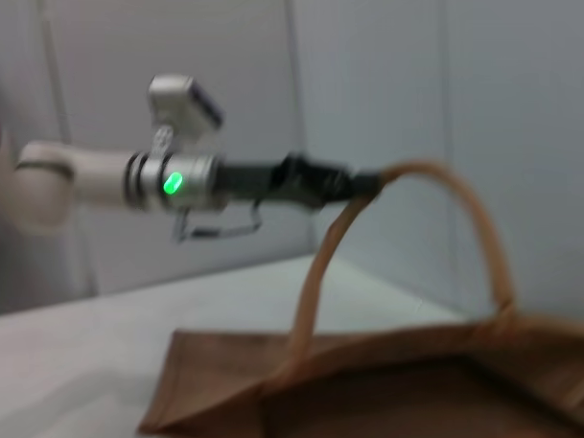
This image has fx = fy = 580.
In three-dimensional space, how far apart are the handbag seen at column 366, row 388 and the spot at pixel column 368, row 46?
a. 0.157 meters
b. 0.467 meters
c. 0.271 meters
b
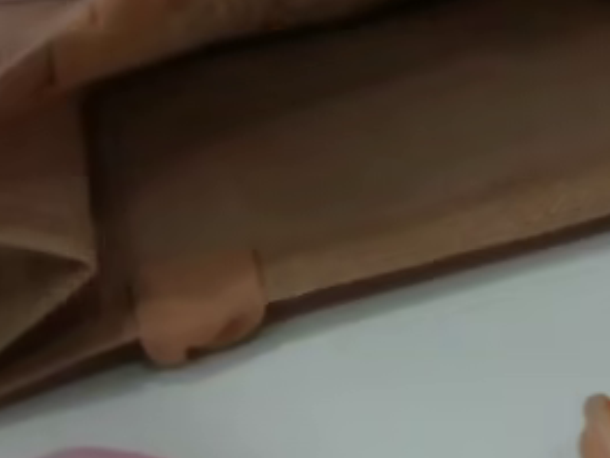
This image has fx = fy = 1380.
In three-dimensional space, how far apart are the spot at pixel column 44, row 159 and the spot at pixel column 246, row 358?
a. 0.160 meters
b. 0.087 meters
b
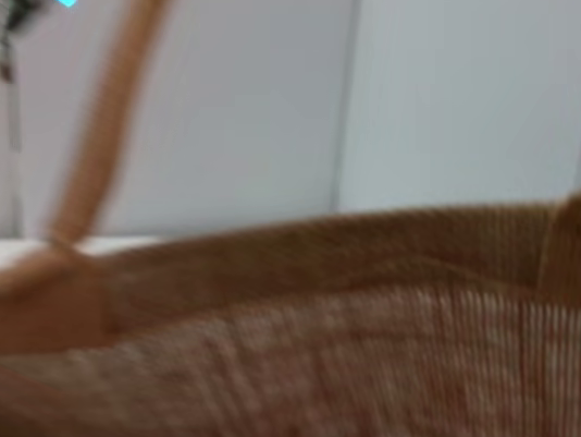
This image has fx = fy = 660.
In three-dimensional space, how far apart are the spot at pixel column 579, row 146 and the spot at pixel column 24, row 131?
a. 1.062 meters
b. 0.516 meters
b
